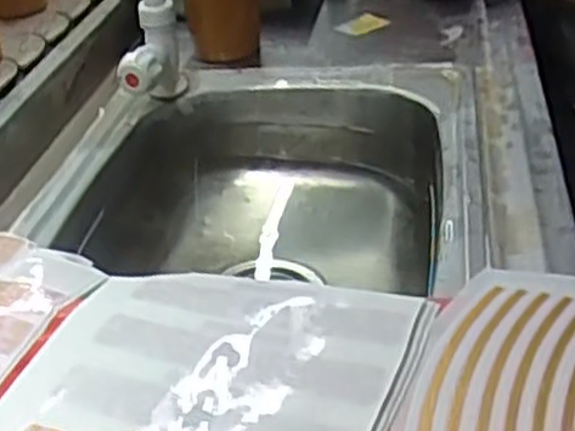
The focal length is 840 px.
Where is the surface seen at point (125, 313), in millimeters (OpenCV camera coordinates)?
(-102, 62, 526)

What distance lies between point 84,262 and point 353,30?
549 millimetres

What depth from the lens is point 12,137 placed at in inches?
30.28

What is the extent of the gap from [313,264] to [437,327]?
0.27 metres

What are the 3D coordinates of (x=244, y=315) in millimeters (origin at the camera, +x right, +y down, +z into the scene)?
(-27, 62, 522)

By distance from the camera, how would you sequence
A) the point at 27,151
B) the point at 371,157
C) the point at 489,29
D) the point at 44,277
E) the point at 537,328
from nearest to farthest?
the point at 537,328 → the point at 44,277 → the point at 27,151 → the point at 371,157 → the point at 489,29

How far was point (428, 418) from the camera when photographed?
0.45 meters

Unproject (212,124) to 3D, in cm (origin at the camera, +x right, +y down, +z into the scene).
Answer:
(-8.1, -9.7, 90.4)

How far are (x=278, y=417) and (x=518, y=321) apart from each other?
16.2cm

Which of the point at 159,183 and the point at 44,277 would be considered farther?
the point at 159,183

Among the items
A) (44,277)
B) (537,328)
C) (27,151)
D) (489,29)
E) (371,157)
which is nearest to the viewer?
(537,328)

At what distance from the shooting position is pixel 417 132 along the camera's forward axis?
83.9 centimetres

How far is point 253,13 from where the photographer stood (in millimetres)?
1034

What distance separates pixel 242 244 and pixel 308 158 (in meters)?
0.20

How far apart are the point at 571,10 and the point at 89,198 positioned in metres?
0.60

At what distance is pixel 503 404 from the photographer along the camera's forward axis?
457mm

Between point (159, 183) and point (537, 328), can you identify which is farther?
point (159, 183)

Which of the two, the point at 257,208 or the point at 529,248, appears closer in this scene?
the point at 529,248

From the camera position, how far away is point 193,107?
34.95 inches

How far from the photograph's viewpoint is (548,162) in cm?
70.3

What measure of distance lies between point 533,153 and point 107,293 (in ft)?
1.21

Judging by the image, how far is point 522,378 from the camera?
0.47m

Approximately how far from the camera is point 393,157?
0.88m
